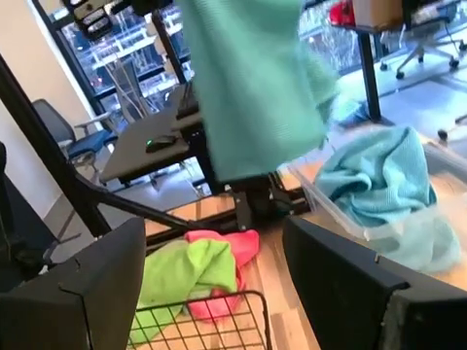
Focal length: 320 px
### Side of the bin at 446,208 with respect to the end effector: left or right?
right

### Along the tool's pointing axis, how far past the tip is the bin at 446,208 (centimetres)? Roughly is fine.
about 24 cm

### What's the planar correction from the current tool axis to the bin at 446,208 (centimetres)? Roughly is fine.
30 cm right; 11 cm down

